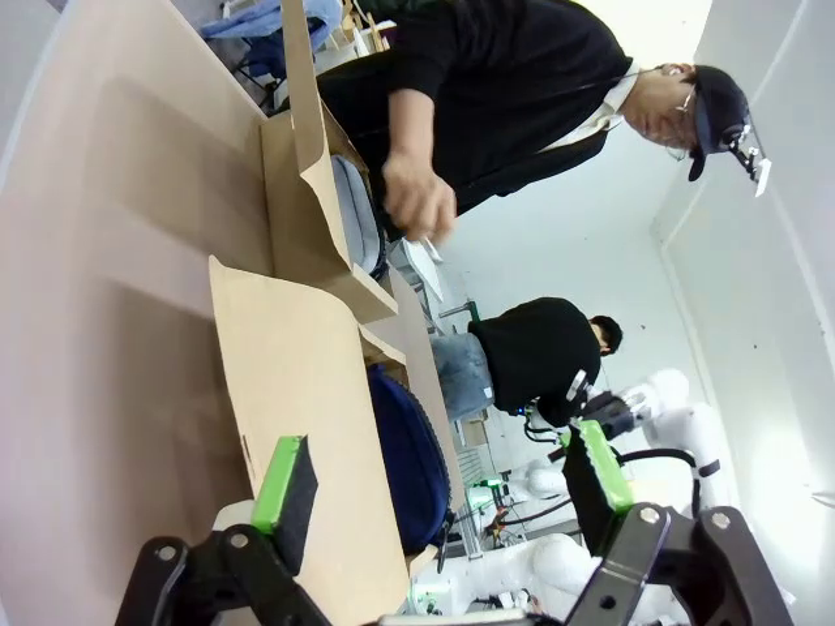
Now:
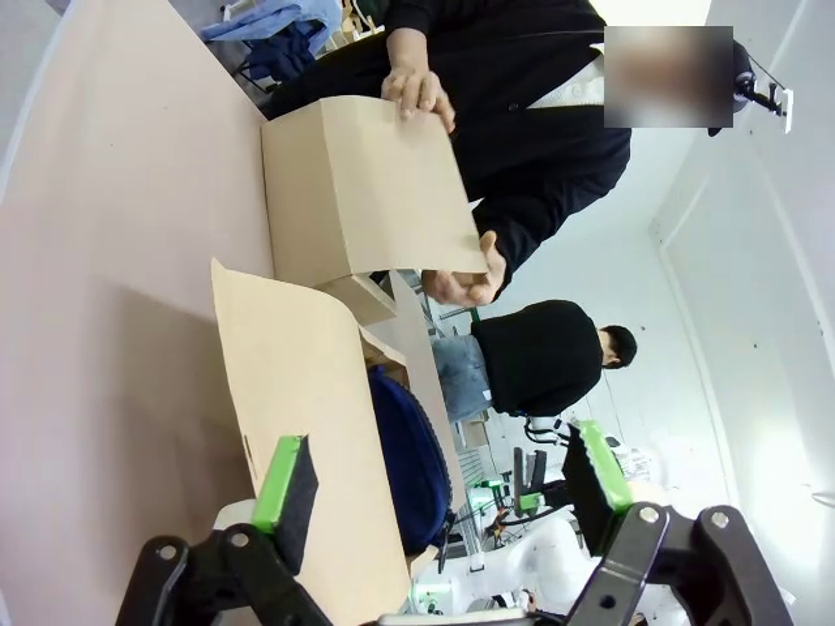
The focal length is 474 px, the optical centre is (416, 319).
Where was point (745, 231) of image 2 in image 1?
[745, 230]
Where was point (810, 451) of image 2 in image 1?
[810, 451]
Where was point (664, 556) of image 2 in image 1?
on the gripper
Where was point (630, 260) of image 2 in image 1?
[630, 259]
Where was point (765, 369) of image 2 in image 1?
[764, 369]
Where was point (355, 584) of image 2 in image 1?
[354, 586]
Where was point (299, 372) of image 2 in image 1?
[298, 371]
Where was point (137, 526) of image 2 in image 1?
[136, 527]
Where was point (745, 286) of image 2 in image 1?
[745, 285]
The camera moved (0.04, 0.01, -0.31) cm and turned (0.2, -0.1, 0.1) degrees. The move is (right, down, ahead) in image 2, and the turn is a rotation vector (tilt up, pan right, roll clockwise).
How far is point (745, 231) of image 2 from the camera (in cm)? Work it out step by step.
Match in image 1: (745, 230)
Lens distortion: too large to triangulate
Depth ≈ 280.1 cm
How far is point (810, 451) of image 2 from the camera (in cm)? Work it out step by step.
Match in image 1: (810, 451)
Lens distortion: too large to triangulate
Depth ≈ 236.6 cm
